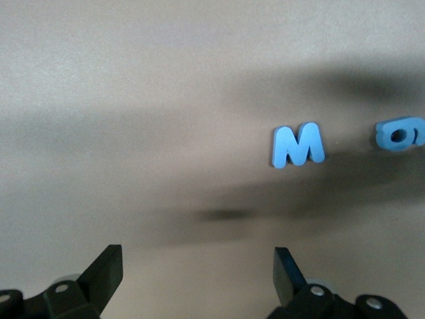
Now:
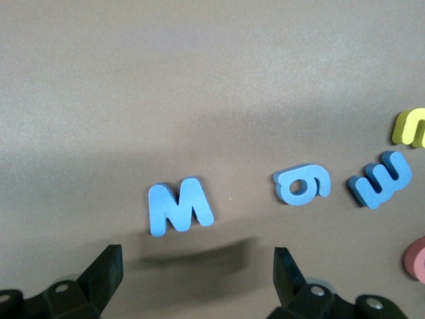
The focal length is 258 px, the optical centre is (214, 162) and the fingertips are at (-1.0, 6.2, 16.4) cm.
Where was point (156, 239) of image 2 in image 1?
[275, 171]
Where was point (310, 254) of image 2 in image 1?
[402, 189]
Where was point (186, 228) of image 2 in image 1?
[302, 163]
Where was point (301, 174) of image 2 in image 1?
[403, 125]
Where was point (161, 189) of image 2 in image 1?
[287, 130]
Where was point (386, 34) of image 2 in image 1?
out of view
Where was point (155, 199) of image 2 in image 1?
[281, 138]
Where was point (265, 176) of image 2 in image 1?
[370, 125]
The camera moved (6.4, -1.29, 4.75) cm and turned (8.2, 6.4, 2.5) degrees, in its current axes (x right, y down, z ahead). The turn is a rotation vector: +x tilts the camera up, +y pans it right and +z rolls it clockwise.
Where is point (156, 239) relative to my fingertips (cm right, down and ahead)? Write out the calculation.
Match in image 1: (275, 171)
Lens distortion: small
Without the rotation = (275, 171) rotated by (-8.2, -6.4, -2.5) degrees = (247, 206)
Disparity in x = 247 - 156 = 91 px
Pixels from centre = 247 - 214 = 33 px
Depth = (focal length · move right - pixels from centre · move ahead) / disparity = (258 · 6.4 - 33 · 4.75) / 91 = (1651.2 - 156.75) / 91 = 1494.45 / 91 = 16.4 cm
Right of the camera = (x - centre x) · depth / focal length = (156 - 214) · 16.4 / 258 = -3.7 cm
Down from the camera = (y - centre y) · depth / focal length = (239 - 162) · 16.4 / 258 = 4.9 cm
From the fingertips = (right, down, depth) - fingertips = (-3.7, 4.9, 16.4) - (-1.0, 6.2, 16.4) = (-2.7, -1.3, 0.0) cm
Between the fingers? maybe
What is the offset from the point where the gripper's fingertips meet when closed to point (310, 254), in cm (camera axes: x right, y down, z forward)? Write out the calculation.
Match in image 1: (402, 189)
Lens distortion: small
Without the rotation = (402, 189) rotated by (-8.2, -6.4, -2.5) degrees = (366, 217)
Disparity in x = 366 - 310 = 56 px
Pixels from centre = 366 - 214 = 152 px
Depth = (focal length · move right - pixels from centre · move ahead) / disparity = (258 · 6.4 - 152 · 4.75) / 56 = (1651.2 - 722) / 56 = 929.2 / 56 = 16.6 cm
Right of the camera = (x - centre x) · depth / focal length = (310 - 214) · 16.6 / 258 = 6.2 cm
Down from the camera = (y - centre y) · depth / focal length = (254 - 162) · 16.6 / 258 = 5.9 cm
From the fingertips = (right, down, depth) - fingertips = (6.2, 5.9, 16.6) - (-1.0, 6.2, 16.4) = (7.2, -0.3, 0.2) cm
Between the fingers? no
